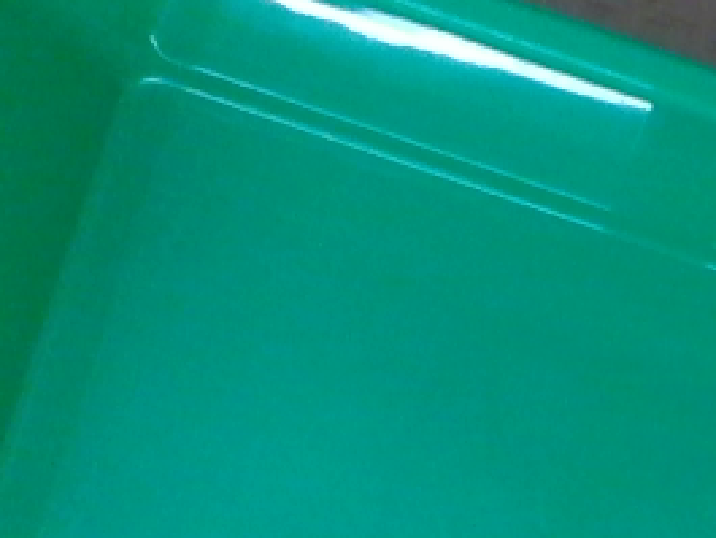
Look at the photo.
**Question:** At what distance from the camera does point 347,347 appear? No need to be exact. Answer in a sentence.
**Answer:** In camera coordinates, point 347,347 has a depth of 51 cm.

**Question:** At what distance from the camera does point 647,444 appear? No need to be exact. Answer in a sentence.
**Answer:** In camera coordinates, point 647,444 has a depth of 50 cm.

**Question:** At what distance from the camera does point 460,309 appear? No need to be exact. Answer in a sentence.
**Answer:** In camera coordinates, point 460,309 has a depth of 51 cm.

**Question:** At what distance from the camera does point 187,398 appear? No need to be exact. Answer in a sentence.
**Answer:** In camera coordinates, point 187,398 has a depth of 52 cm.

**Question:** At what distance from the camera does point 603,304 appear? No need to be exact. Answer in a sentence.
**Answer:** In camera coordinates, point 603,304 has a depth of 50 cm.

